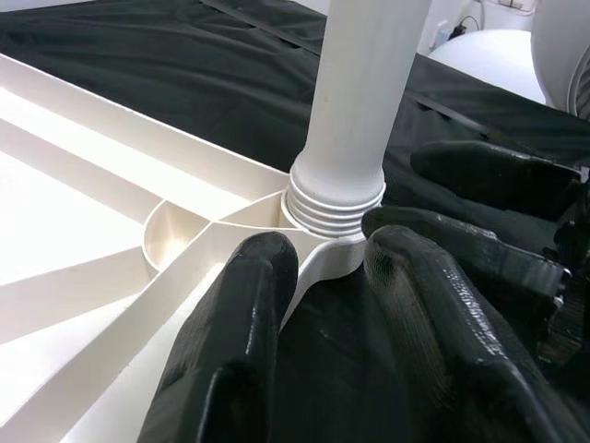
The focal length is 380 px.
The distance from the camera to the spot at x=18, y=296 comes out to 142 mm.
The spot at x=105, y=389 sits 135 mm from the camera.
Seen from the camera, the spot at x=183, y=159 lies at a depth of 233 mm.
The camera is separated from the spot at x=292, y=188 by 181 mm.
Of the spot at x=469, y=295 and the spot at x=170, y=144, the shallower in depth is the spot at x=469, y=295.
